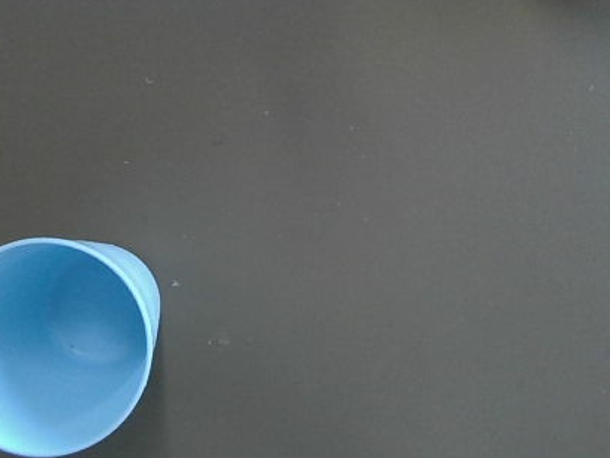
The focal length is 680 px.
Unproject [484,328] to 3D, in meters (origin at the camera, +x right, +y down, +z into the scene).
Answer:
(0.084, 0.046, 0.330)

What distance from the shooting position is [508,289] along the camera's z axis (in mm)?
330

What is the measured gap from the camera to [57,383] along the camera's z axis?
29.6 cm

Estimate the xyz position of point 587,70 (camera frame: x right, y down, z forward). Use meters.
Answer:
(0.133, -0.075, 0.325)

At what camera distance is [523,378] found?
33.2cm

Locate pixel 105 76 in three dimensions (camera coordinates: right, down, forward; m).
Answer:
(-0.094, -0.072, 0.315)

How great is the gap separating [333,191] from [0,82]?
0.544 ft

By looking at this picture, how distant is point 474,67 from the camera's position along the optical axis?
12.70 inches

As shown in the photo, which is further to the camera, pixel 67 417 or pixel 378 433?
pixel 378 433

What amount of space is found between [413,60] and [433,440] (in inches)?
7.04

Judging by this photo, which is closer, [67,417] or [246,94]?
[67,417]

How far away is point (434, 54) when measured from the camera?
32.1 centimetres

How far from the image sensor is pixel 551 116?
0.33 meters

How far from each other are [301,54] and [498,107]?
96 mm

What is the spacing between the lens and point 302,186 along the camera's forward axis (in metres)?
0.32

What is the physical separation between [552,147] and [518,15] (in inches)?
2.53

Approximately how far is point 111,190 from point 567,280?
21.9 cm

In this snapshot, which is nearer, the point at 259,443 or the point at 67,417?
the point at 67,417

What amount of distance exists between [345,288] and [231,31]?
0.13 metres

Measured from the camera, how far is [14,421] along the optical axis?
257 mm

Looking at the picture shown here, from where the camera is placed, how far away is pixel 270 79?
0.32 meters
